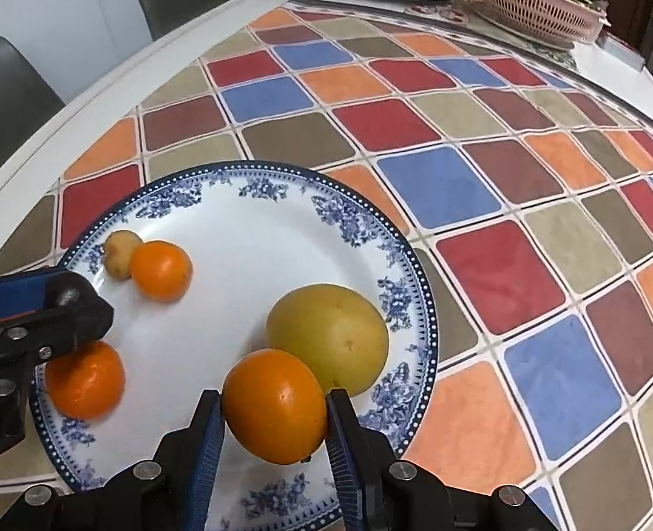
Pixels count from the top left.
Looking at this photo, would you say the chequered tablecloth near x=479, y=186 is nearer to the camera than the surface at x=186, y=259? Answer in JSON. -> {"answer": false}
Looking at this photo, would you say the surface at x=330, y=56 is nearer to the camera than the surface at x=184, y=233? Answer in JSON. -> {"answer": false}
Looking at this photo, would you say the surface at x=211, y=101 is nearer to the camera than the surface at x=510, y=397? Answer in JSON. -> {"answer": false}
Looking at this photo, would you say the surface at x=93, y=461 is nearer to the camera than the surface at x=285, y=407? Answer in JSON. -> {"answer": false}
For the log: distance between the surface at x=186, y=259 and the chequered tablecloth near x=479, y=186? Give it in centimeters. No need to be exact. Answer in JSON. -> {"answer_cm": 20}
